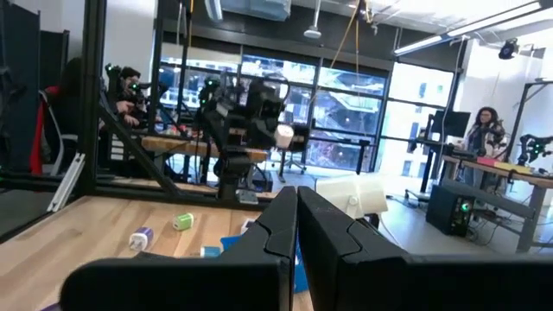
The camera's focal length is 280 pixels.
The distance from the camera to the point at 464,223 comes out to 2.98 m.
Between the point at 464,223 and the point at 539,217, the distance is 0.62 m.
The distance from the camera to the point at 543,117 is 3.18 m.
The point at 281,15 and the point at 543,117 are 3.40 m apart.
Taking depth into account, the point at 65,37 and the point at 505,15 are 4.75 m apart.
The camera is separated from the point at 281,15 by 3.82 m.
